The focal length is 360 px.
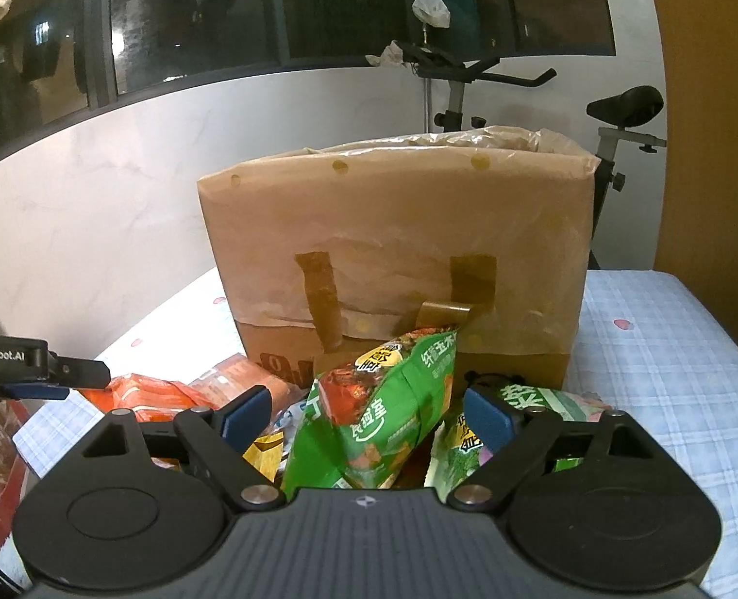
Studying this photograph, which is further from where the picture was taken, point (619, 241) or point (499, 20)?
point (499, 20)

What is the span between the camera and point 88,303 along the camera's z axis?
963 mm

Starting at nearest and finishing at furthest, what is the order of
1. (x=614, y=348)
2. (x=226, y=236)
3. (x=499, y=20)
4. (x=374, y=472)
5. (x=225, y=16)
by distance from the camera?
(x=374, y=472)
(x=226, y=236)
(x=614, y=348)
(x=225, y=16)
(x=499, y=20)

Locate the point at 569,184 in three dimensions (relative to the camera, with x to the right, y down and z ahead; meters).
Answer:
(0.114, -0.065, 0.175)

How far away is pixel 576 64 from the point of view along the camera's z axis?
91.8 cm

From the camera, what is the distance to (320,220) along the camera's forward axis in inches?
9.58

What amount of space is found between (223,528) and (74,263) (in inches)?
50.75

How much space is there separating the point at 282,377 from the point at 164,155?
104.0cm

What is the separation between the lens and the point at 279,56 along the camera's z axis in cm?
119.6

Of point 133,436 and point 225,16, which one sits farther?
point 225,16

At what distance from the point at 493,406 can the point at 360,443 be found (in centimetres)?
7.6

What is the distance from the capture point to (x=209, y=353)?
1.479ft

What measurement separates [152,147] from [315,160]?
1.083 m

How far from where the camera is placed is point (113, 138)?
869 mm

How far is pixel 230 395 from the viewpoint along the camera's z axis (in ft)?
0.998

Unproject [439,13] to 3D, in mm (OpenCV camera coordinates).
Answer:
(330, -1337, 1272)

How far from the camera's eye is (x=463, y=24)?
1314 millimetres

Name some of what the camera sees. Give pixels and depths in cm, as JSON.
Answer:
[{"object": "exercise bike", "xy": [455, 98], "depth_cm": 112.7}, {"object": "green snack bag", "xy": [374, 416], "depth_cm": 16.3}]
